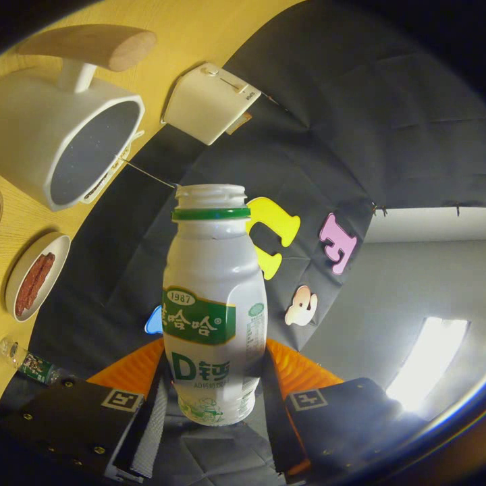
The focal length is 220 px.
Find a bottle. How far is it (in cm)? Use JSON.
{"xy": [214, 295], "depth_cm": 9.1}
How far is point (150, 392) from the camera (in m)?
0.074
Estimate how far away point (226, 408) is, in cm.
10.4
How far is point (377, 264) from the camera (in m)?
1.990
